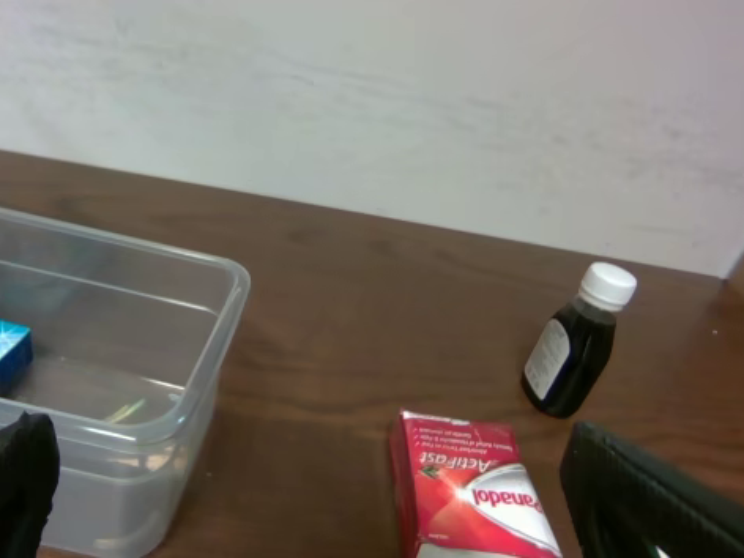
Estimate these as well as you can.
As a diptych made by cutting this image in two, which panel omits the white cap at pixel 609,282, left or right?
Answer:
left
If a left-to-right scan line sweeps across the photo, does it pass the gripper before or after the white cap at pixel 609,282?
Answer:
before
